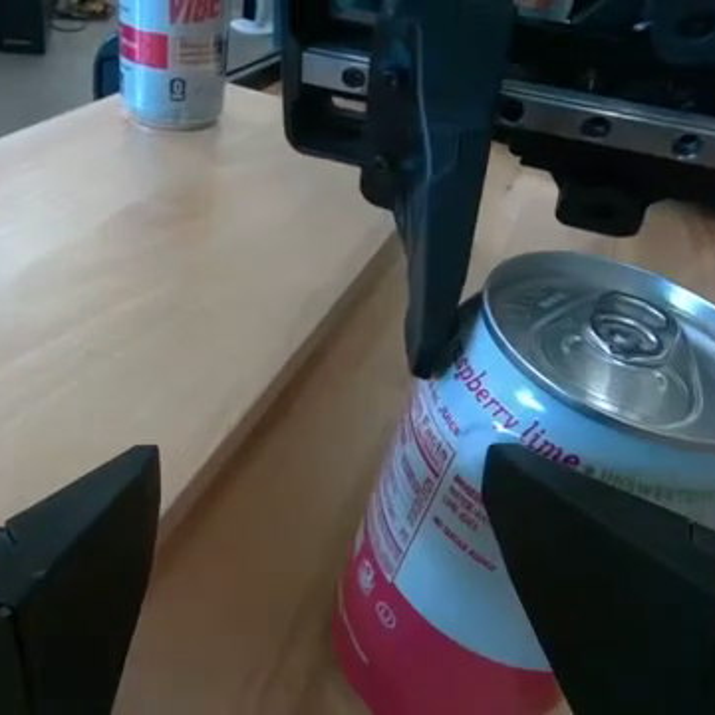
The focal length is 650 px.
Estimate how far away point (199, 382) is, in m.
0.203
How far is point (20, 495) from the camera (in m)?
0.162
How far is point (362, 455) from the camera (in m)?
0.250
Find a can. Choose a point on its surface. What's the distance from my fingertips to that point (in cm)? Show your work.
Where the fingertips would meet: at (332, 476), depth ≈ 11.0 cm
Can: at (159, 50), depth ≈ 31.7 cm
Forward = object depth - fingertip depth = 31.7 - 11.0 = 20.7 cm
Right of the fingertips ≈ -6.6 cm
Down from the fingertips ≈ -17.4 cm
Distance = √(forward² + right² + down²) = √(20.7² + (-6.6)² + (-17.4)²) = 27.8 cm
